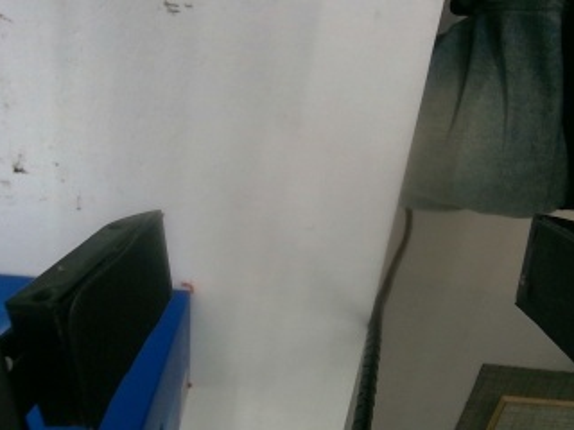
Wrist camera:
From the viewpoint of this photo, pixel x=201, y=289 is 12 inches away.
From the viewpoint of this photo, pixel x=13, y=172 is 10 inches away.
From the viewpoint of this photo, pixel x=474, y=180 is 15 inches away.
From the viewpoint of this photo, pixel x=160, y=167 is 10 inches away.
